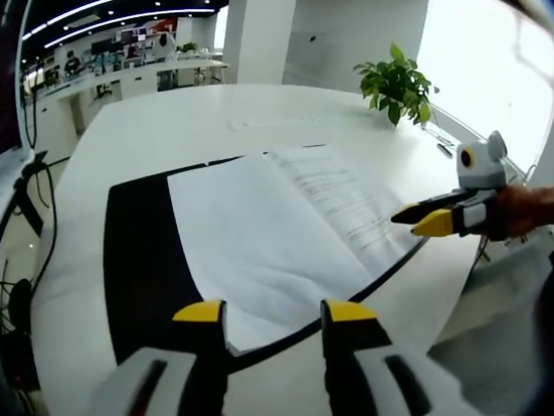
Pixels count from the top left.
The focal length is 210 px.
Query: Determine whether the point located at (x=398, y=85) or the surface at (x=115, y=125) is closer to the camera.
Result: The surface at (x=115, y=125)
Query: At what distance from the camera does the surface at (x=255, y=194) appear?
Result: 31.4 cm
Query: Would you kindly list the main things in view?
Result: There is a white table with open papers on a black surface, a leafy green plant, gripper fingers with yellow tips, and an office area in the background.
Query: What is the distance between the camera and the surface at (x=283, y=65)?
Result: 259.3 cm
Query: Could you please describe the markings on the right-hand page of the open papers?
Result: The right-hand page has faint lines of what looks like text across it.
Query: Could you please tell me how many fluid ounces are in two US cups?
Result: There are 16 US fluid ounces in two US cups.
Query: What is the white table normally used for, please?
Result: Working at or placing things on
